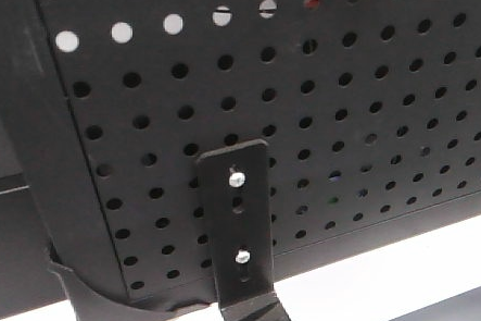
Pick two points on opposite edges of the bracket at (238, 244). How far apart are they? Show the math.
Real size ≈ 2.8 cm
Edges: (211, 249), (270, 240)
Size in the image = √((270 − 211)² + (249 − 240)²) = 60 px
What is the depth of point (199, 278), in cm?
25.4
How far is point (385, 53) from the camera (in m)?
0.21
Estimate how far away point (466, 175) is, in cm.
28.5
